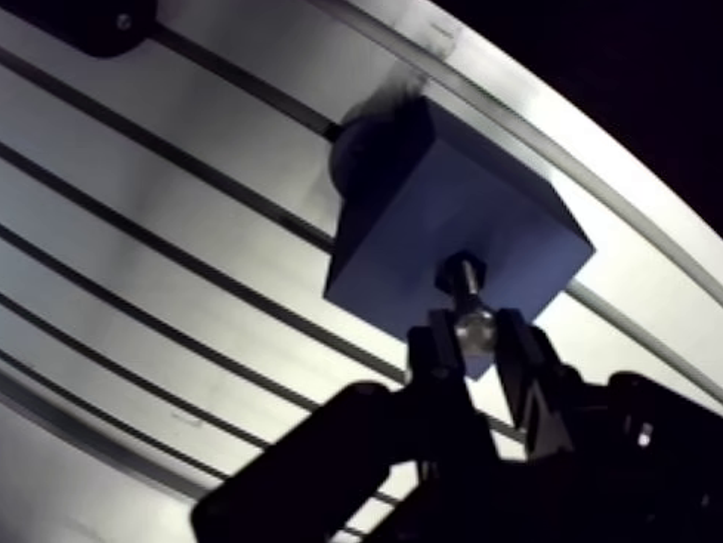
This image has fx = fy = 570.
<question>What depth would a depth sensor at the camera report for the blue block located at 417,215?</question>
<answer>0.195 metres.</answer>
<question>Compute the norm of the vector from pixel 697,352 to pixel 676,212.</question>
<answer>0.101 metres.</answer>
<question>Pick the nearer of pixel 676,212 and pixel 213,425.</question>
<answer>Pixel 676,212.</answer>
